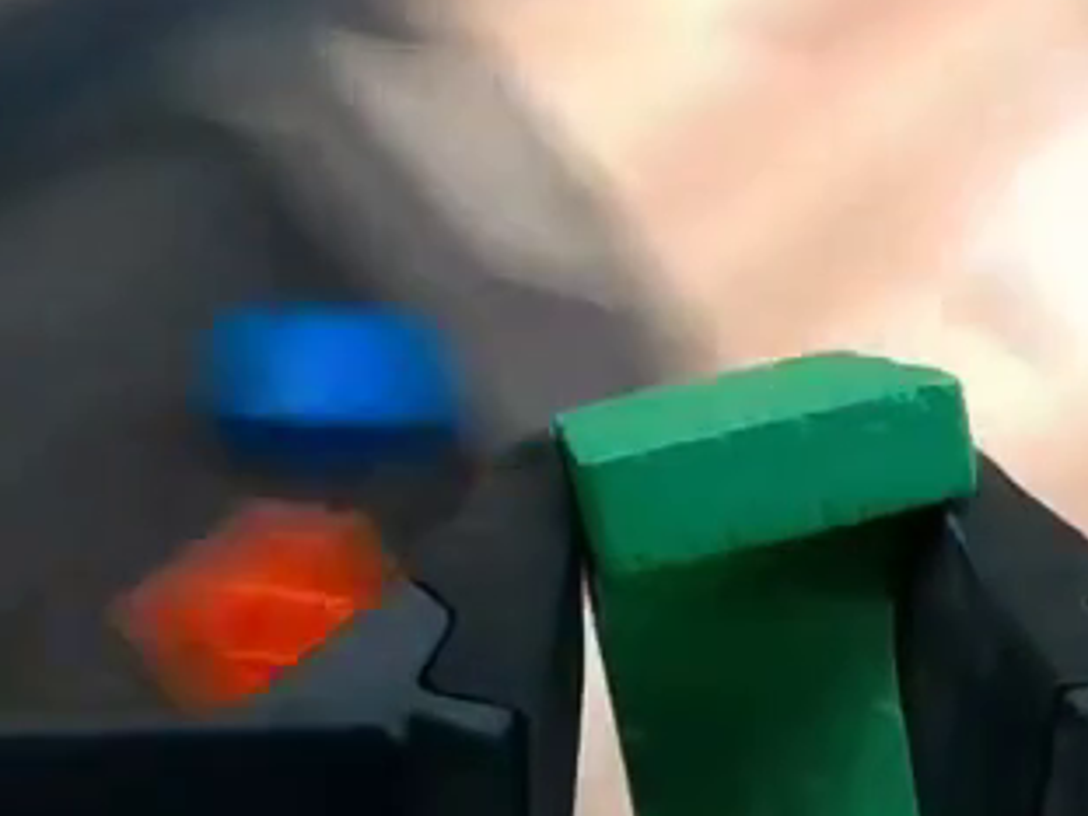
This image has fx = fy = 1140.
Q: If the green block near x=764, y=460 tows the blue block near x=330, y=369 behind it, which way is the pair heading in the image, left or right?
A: Right
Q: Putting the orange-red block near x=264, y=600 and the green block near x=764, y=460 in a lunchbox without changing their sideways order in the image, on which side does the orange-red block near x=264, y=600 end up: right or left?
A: Left
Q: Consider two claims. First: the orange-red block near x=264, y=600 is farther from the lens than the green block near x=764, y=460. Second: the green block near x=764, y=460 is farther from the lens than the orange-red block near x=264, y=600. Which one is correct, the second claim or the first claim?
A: The first claim
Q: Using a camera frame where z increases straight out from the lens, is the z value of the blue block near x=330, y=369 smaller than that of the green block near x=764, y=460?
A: No
